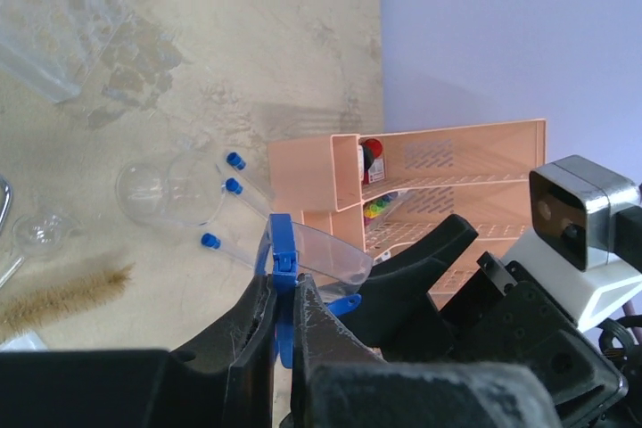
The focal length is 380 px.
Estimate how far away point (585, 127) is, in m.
0.593
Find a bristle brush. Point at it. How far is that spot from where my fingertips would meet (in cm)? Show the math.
Where the fingertips would meet: at (286, 282), depth ≈ 14.8 cm
Bristle brush: at (47, 305), depth ≈ 26.3 cm
Ahead = object depth − fingertip depth = 26.3 − 14.8 = 11.5 cm
Right of the fingertips ≈ -17.2 cm
Down from the fingertips ≈ 3.6 cm
Distance = √(ahead² + right² + down²) = √(11.5² + (-17.2)² + 3.6²) = 21.0 cm
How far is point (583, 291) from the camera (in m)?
0.172
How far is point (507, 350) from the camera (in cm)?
17.4
